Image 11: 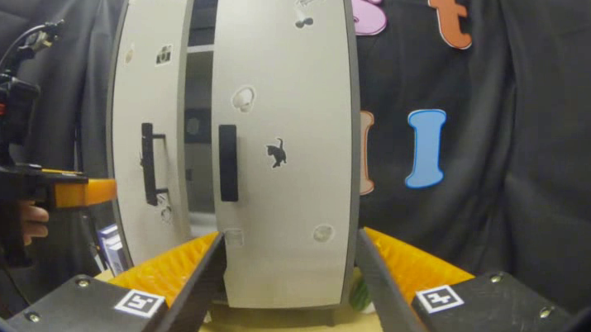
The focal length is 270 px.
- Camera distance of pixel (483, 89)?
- 0.807 m.
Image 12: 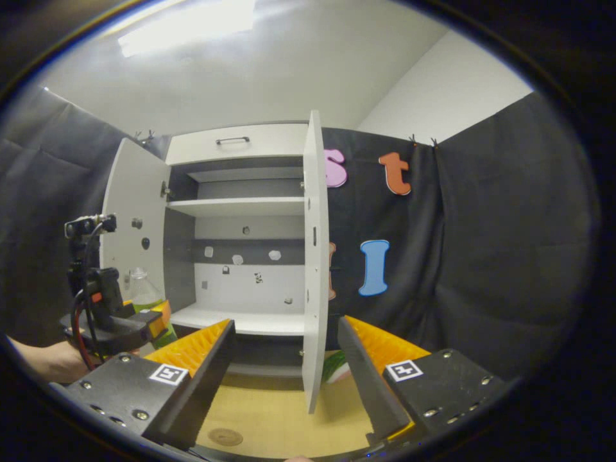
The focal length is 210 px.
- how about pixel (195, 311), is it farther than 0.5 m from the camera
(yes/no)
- Yes.
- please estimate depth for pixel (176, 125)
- 1.817 m.
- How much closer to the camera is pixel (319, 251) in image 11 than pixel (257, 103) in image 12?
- 1.314 m.
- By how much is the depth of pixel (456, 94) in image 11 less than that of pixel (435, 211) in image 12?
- 0.195 m.
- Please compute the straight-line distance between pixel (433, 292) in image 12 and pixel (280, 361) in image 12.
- 0.931 m.
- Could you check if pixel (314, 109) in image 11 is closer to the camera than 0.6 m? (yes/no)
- Yes.
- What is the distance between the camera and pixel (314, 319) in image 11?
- 0.686 m.
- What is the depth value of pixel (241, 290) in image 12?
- 0.822 m.
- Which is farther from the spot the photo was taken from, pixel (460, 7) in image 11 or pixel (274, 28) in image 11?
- Pixel (460, 7) in image 11.
